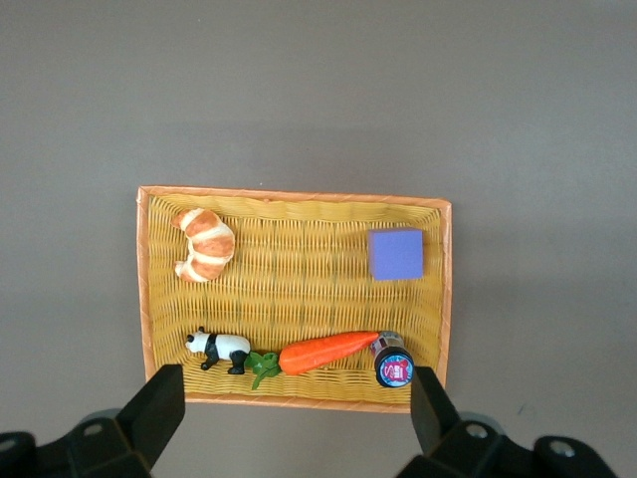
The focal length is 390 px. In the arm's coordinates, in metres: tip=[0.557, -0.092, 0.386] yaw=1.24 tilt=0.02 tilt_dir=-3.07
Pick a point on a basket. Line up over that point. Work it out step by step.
Basket: at (297, 283)
Spot straight below the gripper: (316, 267)
Offset right in the image ≈ -0.028 m
Offset up in the image ≈ -0.021 m
Image right, in the arm's axes = (cos(yaw), sin(yaw)) = (cos(1.24), sin(1.24)) = (0.325, 0.946)
Image up, in the arm's axes = (-sin(yaw), cos(yaw)) = (-0.946, 0.325)
Move = offset right × image right + offset up × image up = -0.028 × (0.325, 0.946) + (-0.021) × (-0.946, 0.325) = (0.011, -0.033) m
Target = tip + move = (0.557, -0.092) + (0.011, -0.033) = (0.568, -0.125) m
Distance to move = √(0.011² + (-0.033)²) = 0.035 m
Lined up to begin with (within 0.02 m)? 0.035 ≥ 0.02, so no
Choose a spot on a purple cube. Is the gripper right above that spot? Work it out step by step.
Purple cube: at (396, 254)
Spot straight below the gripper: (316, 267)
Offset right in the image ≈ 0.101 m
Offset up in the image ≈ 0.024 m
Image right, in the arm's axes = (cos(yaw), sin(yaw)) = (cos(1.24), sin(1.24)) = (0.325, 0.946)
Image up, in the arm's axes = (-sin(yaw), cos(yaw)) = (-0.946, 0.325)
Move = offset right × image right + offset up × image up = 0.101 × (0.325, 0.946) + 0.024 × (-0.946, 0.325) = (0.010, 0.103) m
Target = tip + move = (0.557, -0.092) + (0.010, 0.103) = (0.567, 0.011) m
Distance to move = √(0.010² + 0.103²) = 0.103 m
Lined up (within 0.02 m)? 0.103 ≥ 0.02, so no
